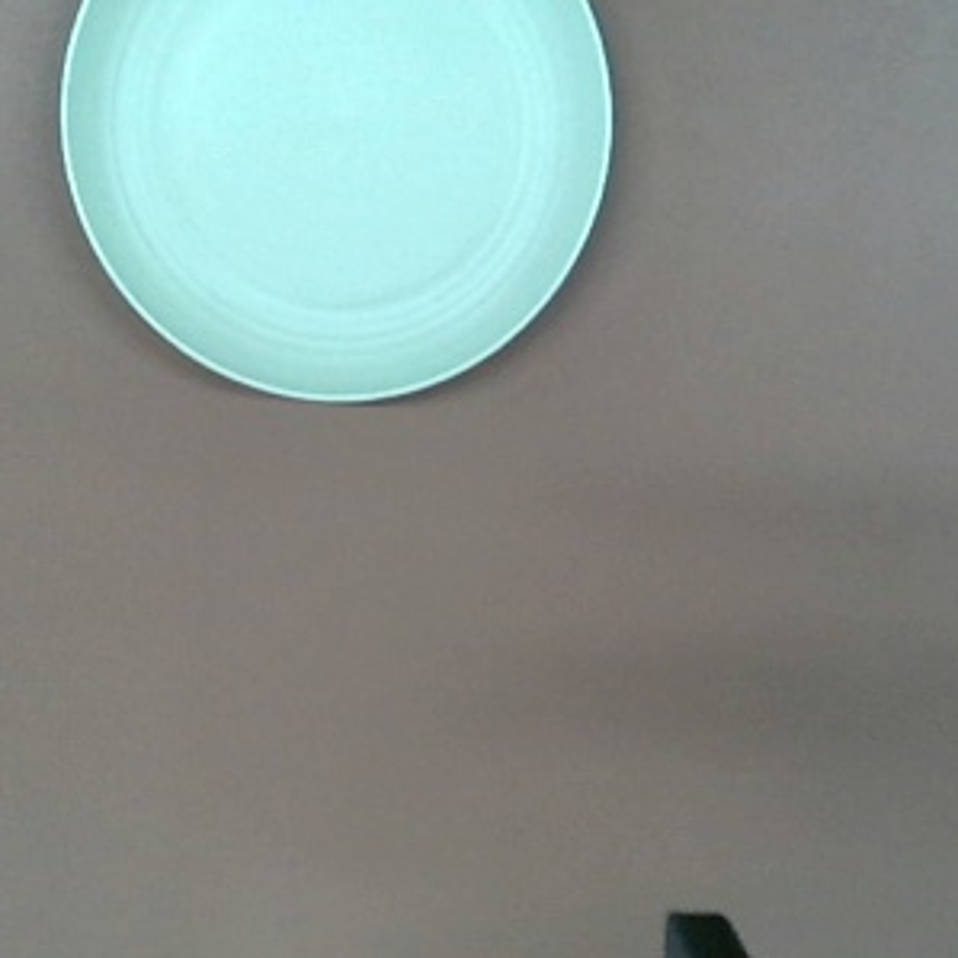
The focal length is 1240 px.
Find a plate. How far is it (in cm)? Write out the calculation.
Pixel: (338, 84)
Edges: (62, 115), (610, 115)
Apparent size = 610 - 62 = 548 px
Physical size ≈ 22.9 cm
Depth = focal length * physical size / apparent size = 1240 * 22.9 / 548 = 51.8 cm
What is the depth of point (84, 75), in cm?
51.4
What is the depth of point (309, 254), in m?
0.540
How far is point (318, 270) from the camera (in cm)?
54.2
